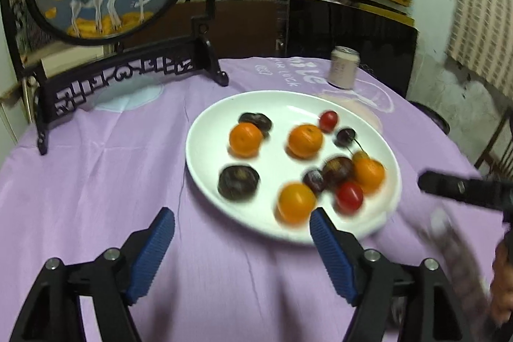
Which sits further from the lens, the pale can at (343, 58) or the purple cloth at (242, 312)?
the pale can

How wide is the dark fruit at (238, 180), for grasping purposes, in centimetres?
It's about 3.8 cm across.

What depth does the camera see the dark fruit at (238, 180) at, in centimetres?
The dark fruit at (238, 180) sits about 20.7 cm away.

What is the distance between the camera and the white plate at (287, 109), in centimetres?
That's 34.0 cm.

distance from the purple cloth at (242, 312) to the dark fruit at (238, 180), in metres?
Around 0.117 m.

